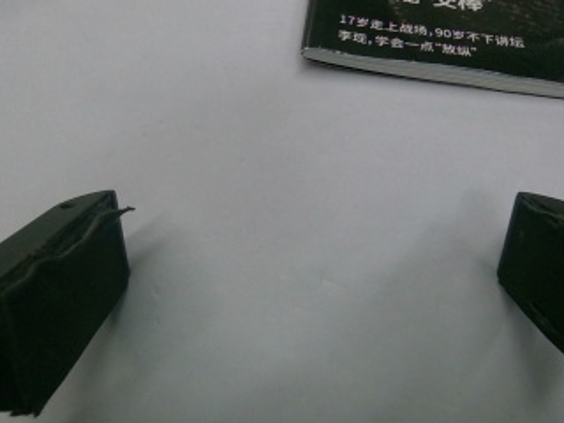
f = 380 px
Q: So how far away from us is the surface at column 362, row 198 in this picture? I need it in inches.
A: 4.0 in.
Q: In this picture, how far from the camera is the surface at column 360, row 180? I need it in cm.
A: 10.4 cm.
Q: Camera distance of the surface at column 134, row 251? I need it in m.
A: 0.097 m.
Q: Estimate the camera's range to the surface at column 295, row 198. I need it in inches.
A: 4.0 in.
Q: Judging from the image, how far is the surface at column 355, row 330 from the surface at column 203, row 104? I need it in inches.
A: 3.0 in.
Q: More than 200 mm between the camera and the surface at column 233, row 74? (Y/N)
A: N.
